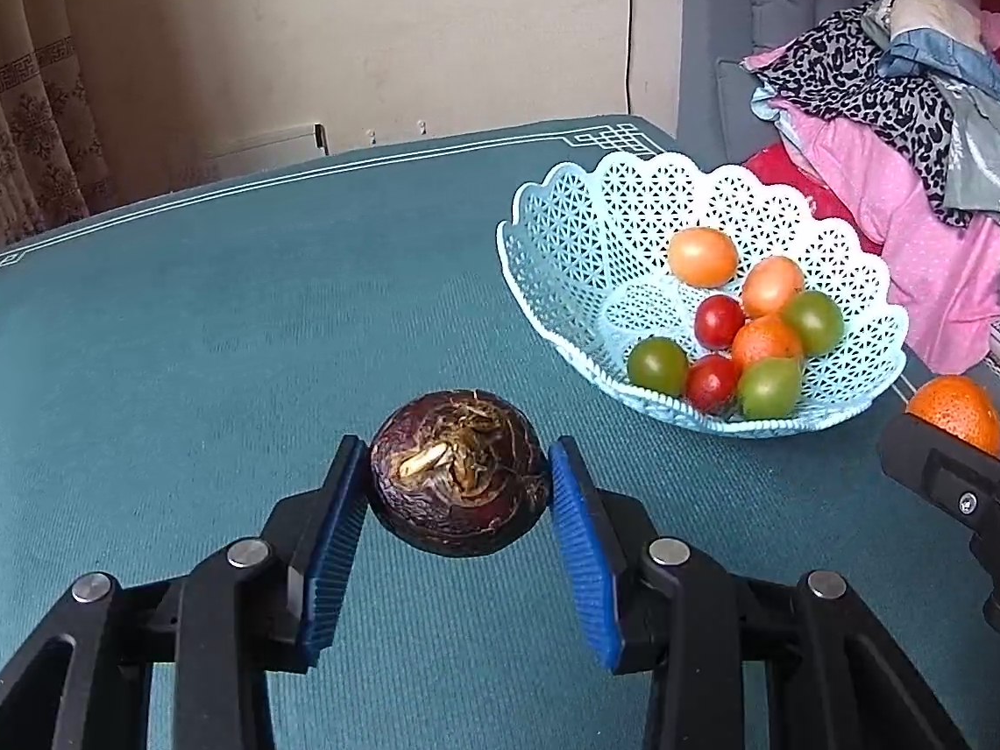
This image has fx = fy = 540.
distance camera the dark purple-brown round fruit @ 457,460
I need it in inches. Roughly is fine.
Somewhere near 4in.
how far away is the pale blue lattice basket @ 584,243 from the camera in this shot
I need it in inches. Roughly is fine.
About 12in.
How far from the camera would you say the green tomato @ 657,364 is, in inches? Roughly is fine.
The camera is 9in from the green tomato @ 657,364.
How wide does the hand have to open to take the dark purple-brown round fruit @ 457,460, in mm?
Around 38mm across.
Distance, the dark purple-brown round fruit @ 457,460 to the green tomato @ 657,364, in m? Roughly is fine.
Best guess: 0.15m.
